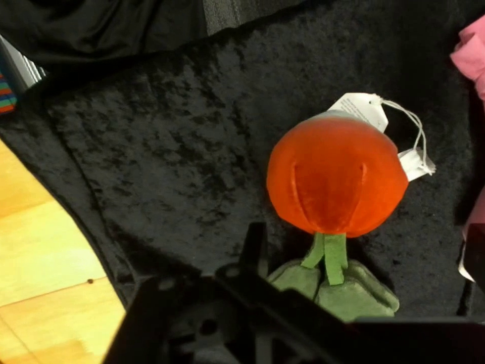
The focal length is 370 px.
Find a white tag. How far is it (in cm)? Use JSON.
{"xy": [359, 104], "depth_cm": 24.5}
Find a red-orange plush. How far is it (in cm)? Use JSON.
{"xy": [337, 181], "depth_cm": 20.0}
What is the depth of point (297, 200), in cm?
20.8
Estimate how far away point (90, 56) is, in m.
1.040
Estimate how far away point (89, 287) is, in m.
0.320
